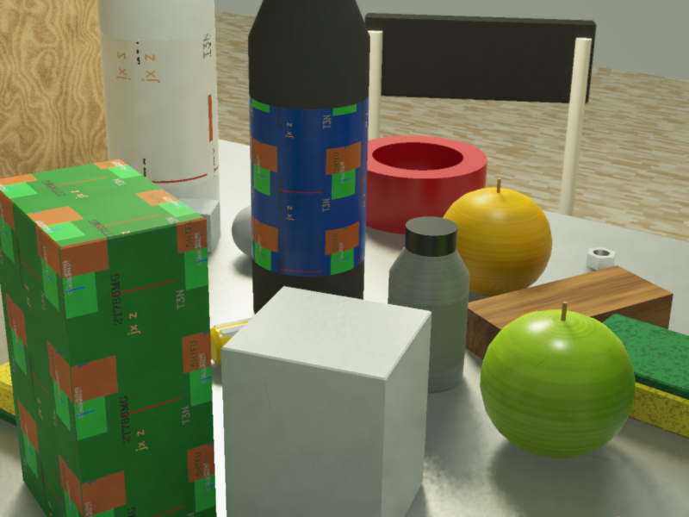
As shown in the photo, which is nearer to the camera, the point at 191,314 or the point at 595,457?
the point at 191,314

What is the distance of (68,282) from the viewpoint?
1.440 feet

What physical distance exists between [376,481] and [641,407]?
7.99 inches

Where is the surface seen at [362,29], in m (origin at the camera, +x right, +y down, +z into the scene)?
(0.011, -0.139, 0.673)

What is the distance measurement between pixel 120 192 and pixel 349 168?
0.747ft

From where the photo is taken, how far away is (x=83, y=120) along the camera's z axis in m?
1.060

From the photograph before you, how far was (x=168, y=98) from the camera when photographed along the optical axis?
832 millimetres

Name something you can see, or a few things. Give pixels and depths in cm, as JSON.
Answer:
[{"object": "bottle", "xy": [436, 290], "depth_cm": 62.9}]

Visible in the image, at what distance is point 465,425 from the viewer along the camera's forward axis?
0.623 meters

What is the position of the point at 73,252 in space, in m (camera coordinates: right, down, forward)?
(-0.106, -0.002, 0.436)

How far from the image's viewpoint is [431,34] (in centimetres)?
203.6

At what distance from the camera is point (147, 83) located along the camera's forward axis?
0.826 m

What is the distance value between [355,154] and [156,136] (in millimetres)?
213

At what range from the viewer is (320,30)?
65.4cm

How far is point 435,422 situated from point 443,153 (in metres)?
0.373

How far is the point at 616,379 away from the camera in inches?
22.09

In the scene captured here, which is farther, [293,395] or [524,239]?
[524,239]

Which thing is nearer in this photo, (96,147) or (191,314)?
(191,314)
